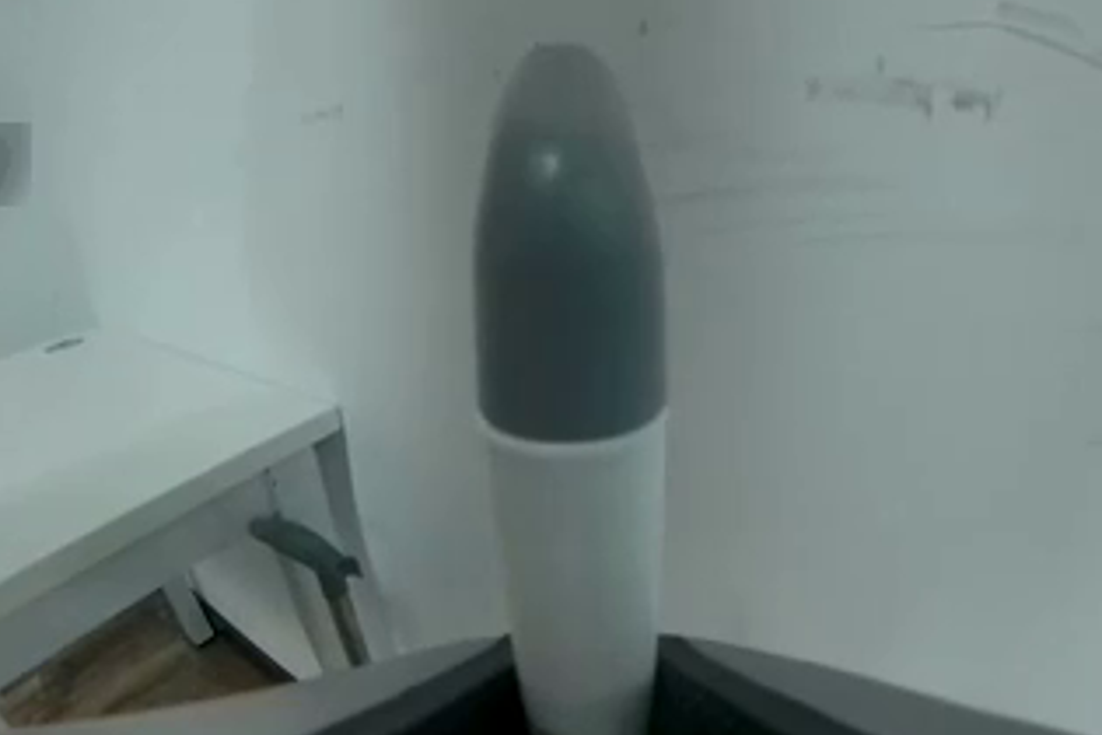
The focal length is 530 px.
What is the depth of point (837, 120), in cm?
21.6
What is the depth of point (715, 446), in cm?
29.8
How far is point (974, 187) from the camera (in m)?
0.197
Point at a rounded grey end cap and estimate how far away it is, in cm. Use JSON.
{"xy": [564, 253], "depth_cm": 6.2}
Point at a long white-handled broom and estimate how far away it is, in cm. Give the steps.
Location: (571, 519)
Endpoints: (498, 532), (662, 527)
Span in pixels = √((662 − 498)² + (532 − 527)²) = 164 px
Physical span ≈ 2.5 cm
Depth = focal length × physical span / span in pixels = 530 × 2.5 / 164 = 8.1 cm
